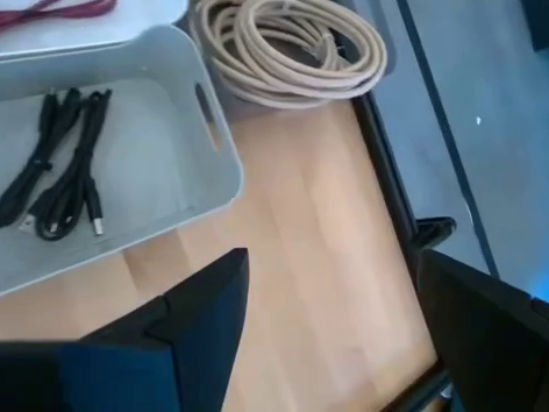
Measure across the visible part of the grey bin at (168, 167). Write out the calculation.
Actual size ≈ 14.9 cm
Opposite edges: (52, 53), (91, 260)
Apparent size = √((91 - 52)² + (260 - 53)²) = 211 px
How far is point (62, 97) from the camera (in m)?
0.30
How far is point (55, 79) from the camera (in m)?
0.28
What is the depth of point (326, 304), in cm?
40.5
